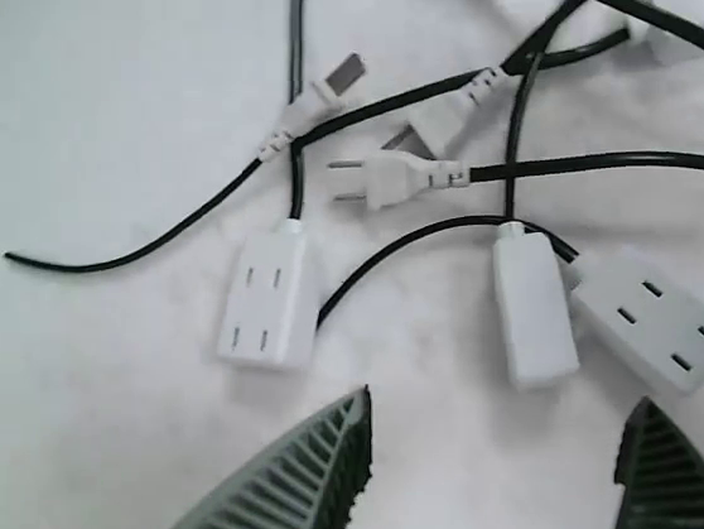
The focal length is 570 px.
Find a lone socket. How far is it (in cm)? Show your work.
Location: (264, 296)
Endpoints: (260, 365), (292, 220)
Span in pixels = sqrt((292 - 260)**2 + (365 - 220)**2) = 148 px
True span ~ 4.9 cm
Distance = focal length * true span / span in pixels = 570 * 4.9 / 148 = 18.9 cm
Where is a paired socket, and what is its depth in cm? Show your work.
Location: (535, 304)
Endpoints: (519, 224), (547, 387)
Span in pixels = sqrt((547 - 519)**2 + (387 - 224)**2) = 165 px
True span ~ 5.2 cm
Distance = focal length * true span / span in pixels = 570 * 5.2 / 165 = 18.0 cm
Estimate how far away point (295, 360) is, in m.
0.190
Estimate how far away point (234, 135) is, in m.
0.207
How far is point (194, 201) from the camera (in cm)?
20.9
